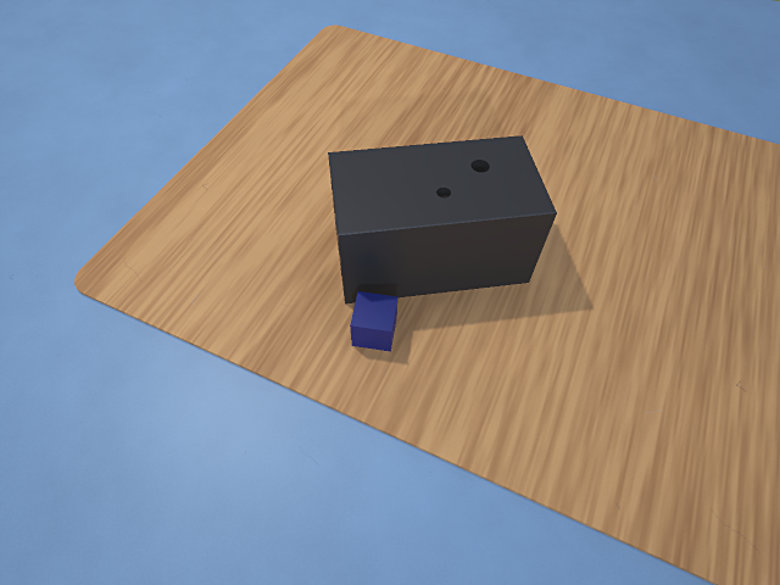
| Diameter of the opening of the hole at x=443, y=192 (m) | 0.007 m |
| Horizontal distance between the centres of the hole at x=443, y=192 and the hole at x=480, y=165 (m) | 0.026 m |
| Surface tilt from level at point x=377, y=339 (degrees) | 90 degrees |
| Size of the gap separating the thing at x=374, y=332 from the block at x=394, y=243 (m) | 0.007 m |
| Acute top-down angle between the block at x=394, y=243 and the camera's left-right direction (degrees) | 9 degrees |
